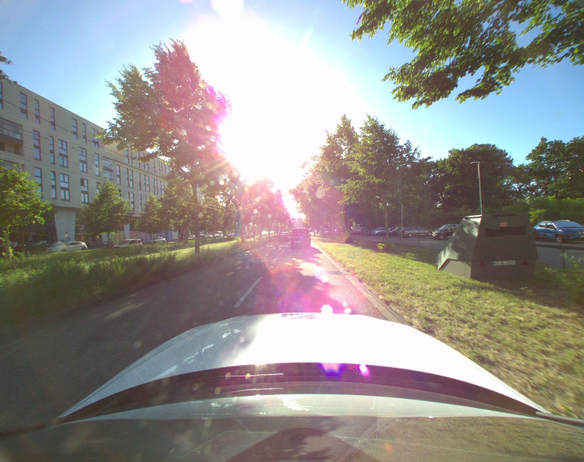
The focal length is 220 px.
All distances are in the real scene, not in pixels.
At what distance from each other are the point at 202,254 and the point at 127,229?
5502 cm

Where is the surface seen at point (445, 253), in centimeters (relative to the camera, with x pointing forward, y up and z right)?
(681, -74, 467)

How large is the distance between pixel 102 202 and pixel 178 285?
35.0m

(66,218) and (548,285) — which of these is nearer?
(548,285)

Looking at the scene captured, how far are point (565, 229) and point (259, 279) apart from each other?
20.4m

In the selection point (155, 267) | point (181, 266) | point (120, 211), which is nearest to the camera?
point (155, 267)

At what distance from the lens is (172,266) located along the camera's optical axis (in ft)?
24.1

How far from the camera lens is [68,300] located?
4.40 meters

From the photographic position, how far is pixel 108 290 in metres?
5.25

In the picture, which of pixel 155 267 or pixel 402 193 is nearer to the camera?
pixel 155 267

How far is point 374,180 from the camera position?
11.1m

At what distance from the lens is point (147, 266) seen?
24.7 ft

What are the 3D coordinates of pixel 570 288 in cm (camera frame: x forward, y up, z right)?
(368, -97, 462)

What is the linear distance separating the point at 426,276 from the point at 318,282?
3039 mm

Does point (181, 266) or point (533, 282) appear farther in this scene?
point (181, 266)

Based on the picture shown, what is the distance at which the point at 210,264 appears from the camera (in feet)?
35.1

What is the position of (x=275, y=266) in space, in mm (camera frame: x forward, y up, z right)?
(9708, -1611, -905)

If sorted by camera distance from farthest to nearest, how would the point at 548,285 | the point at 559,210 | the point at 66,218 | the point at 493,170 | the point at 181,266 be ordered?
the point at 493,170
the point at 66,218
the point at 559,210
the point at 181,266
the point at 548,285

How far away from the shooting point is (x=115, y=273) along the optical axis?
5992mm

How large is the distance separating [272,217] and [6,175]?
34.6 metres

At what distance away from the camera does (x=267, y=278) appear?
23.6ft

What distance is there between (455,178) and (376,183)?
63643mm

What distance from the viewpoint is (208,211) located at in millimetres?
40539
